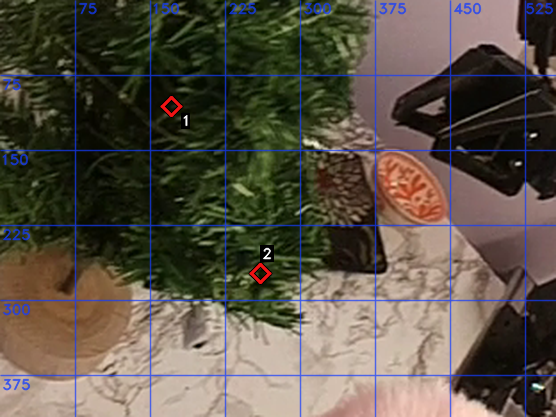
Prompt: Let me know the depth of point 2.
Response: 25.1 cm.

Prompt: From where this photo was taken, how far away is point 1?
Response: 22.1 cm.

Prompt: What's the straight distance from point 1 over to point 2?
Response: 7.8 cm.

